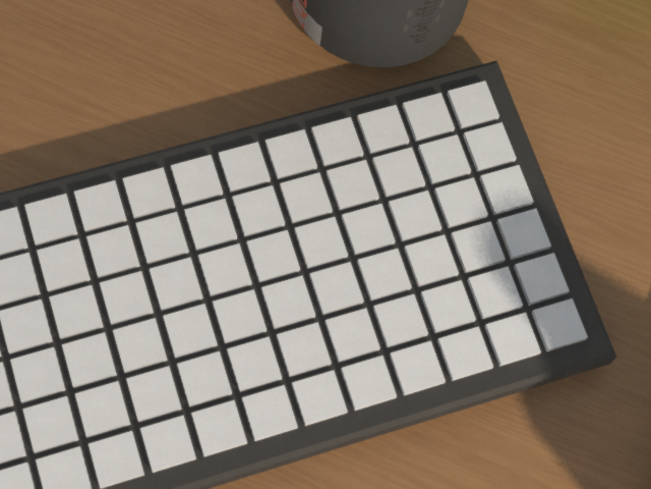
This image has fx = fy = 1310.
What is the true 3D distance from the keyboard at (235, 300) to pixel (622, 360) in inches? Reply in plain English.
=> Roughly 6.0 inches.
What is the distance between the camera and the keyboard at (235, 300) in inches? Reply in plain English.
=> The camera is 19.1 inches from the keyboard at (235, 300).
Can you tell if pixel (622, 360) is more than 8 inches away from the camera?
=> Yep
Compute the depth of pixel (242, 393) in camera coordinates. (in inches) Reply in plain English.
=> Looks like 18.8 inches.
